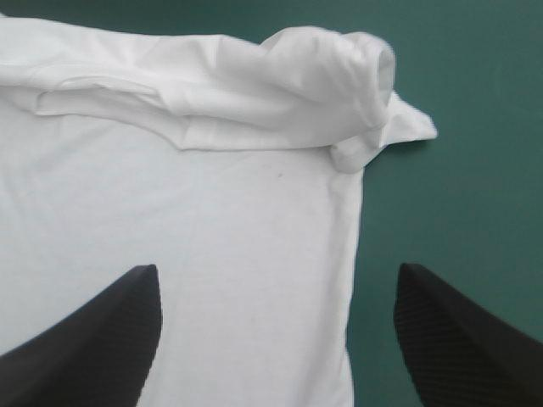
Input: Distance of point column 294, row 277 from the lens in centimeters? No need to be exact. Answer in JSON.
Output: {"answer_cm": 33}
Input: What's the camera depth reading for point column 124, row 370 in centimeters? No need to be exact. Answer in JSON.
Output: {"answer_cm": 10}
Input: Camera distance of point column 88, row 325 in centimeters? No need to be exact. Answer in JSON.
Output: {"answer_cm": 9}
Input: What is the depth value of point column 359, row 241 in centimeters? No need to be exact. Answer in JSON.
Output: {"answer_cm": 34}
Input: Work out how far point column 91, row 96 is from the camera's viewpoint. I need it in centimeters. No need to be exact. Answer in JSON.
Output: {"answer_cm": 37}
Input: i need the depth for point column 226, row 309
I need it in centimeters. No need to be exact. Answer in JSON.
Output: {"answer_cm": 33}
